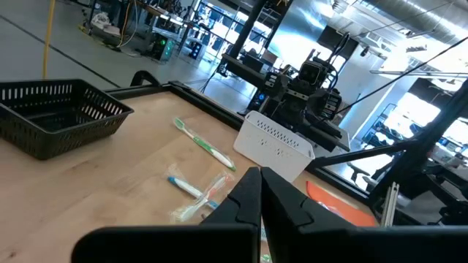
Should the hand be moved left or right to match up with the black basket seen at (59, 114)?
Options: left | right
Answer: left
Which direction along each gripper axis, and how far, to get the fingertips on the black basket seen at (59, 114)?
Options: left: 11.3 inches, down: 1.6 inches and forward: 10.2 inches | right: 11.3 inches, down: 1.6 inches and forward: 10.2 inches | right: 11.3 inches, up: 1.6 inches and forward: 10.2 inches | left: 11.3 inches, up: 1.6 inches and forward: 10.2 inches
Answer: left: 11.3 inches, down: 1.6 inches and forward: 10.2 inches
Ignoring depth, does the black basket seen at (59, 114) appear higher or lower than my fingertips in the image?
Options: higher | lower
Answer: higher
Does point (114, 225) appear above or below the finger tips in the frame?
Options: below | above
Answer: below
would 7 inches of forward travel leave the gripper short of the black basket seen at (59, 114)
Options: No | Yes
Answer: Yes
